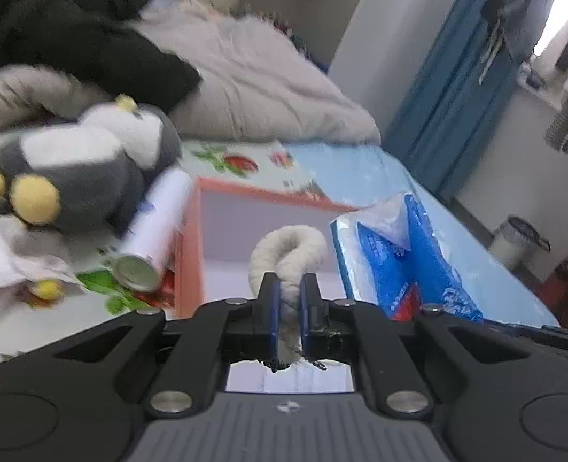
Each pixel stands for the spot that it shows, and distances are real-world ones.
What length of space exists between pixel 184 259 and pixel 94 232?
15.5 centimetres

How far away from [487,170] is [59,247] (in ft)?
7.809

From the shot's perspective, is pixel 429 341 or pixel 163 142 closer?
pixel 429 341

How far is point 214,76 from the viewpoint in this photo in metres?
0.755

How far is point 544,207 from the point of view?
6.351ft

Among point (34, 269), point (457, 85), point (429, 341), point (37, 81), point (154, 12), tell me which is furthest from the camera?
point (457, 85)

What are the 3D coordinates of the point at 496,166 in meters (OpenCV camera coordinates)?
(1.289, -0.366, 2.158)

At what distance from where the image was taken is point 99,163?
417mm

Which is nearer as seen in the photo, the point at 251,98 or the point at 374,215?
the point at 374,215

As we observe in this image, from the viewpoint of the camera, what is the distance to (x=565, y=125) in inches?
52.12

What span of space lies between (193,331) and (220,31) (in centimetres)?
121.4

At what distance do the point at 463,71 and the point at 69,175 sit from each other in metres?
2.318

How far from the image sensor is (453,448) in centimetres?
4.8

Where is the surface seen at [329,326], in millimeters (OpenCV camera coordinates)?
(12, 25, 103)

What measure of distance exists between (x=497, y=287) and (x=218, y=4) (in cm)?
181.9

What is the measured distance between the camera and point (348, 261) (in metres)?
0.228

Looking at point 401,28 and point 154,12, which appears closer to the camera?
point 154,12

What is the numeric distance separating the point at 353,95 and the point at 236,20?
1136 mm

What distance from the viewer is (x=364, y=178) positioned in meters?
0.884

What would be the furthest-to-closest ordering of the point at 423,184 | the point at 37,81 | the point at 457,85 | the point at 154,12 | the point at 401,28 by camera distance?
the point at 423,184 > the point at 457,85 > the point at 401,28 > the point at 154,12 > the point at 37,81

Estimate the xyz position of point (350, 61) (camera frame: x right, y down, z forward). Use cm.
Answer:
(35.4, -89.6, 197.6)

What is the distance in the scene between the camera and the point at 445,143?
2225 millimetres

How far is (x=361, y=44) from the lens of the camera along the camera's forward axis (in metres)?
1.933
